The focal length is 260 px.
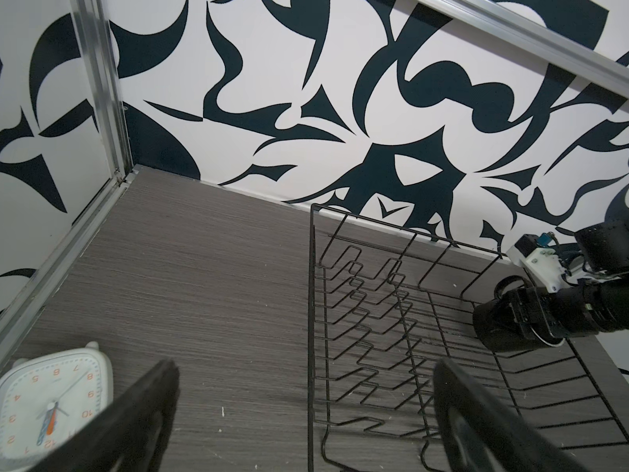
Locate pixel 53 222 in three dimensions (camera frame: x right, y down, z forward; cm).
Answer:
(-42.3, -2.0, 40.5)

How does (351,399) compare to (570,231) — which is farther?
(570,231)

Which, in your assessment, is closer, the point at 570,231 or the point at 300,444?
the point at 300,444

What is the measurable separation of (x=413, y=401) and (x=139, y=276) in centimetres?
45.8

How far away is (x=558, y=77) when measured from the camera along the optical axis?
46.2 centimetres

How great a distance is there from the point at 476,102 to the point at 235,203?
49.5 centimetres

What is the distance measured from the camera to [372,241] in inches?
24.41

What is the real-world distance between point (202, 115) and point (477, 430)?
55.0 centimetres

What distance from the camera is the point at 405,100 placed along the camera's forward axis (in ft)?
1.578

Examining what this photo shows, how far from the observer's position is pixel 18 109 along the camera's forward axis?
304 millimetres

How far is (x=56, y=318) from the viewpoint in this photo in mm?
323

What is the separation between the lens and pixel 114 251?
0.399 meters

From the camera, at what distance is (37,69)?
31.4 cm

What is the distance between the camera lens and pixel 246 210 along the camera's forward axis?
544 millimetres

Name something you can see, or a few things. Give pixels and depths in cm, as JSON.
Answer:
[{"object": "white square clock", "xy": [46, 404], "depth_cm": 25.3}]

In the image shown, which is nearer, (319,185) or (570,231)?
(319,185)

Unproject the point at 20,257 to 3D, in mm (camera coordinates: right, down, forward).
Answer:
(-421, 28, 357)

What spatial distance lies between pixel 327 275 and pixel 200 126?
369 mm
